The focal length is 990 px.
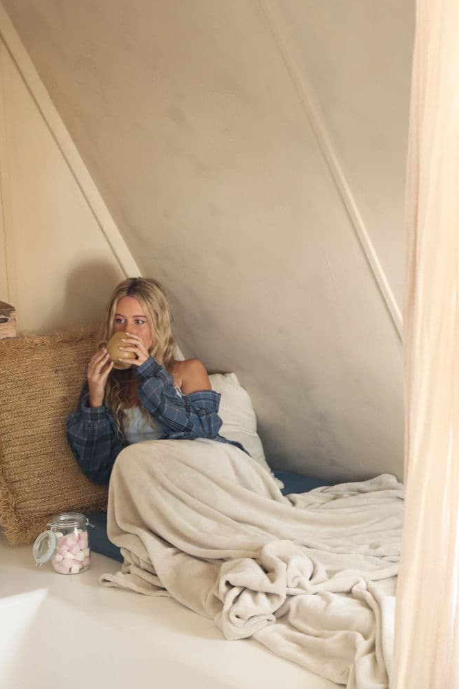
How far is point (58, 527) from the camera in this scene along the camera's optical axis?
2.99m

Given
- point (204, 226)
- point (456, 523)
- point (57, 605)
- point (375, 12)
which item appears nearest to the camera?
point (456, 523)

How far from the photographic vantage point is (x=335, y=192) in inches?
111

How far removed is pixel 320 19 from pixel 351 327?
100 centimetres

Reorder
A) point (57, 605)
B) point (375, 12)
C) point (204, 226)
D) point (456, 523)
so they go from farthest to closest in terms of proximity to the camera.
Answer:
1. point (204, 226)
2. point (57, 605)
3. point (375, 12)
4. point (456, 523)

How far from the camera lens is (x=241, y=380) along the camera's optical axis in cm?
367

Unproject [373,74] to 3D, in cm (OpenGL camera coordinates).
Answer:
(35, 66, -248)

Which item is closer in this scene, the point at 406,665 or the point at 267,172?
the point at 406,665

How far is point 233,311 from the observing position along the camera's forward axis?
3489 millimetres

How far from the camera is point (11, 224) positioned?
343cm

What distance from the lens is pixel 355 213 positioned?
2794 millimetres

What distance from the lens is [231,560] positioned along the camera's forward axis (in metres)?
2.64

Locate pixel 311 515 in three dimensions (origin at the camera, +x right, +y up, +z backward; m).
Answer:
(0.25, -0.52, -2.98)

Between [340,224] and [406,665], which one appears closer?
[406,665]

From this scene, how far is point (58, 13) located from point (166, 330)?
3.48 feet

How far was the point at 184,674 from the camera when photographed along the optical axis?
7.82 ft

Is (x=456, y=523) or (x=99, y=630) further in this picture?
(x=99, y=630)

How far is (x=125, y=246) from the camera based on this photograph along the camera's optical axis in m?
3.69

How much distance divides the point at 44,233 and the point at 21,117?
0.40 m

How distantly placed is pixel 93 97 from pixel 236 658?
74.3 inches

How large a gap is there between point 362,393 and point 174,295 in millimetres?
828

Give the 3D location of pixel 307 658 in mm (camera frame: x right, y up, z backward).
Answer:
(181, -732, -2300)

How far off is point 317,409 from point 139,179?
100 centimetres
